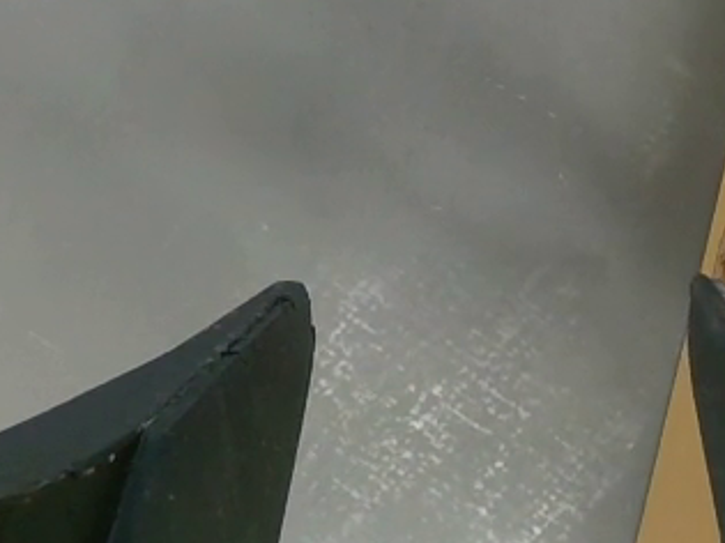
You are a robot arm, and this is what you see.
Q1. Under 200 millimeters from the camera, pixel (x=44, y=463)?
A1. Yes

Q2. What's the camera's distance to pixel (x=330, y=350)? Report lengths in millimetres.
A2. 194 millimeters

Q3. farther from camera: pixel (x=472, y=311) than pixel (x=182, y=350)?
A3. Yes

Q4. Of pixel (x=178, y=339) and pixel (x=636, y=136), is the latter farther from the camera?
A4. No

Q5. How far into the scene is pixel (x=350, y=116), counting from the camera? Report lengths in millimetres.
A5. 176 millimeters

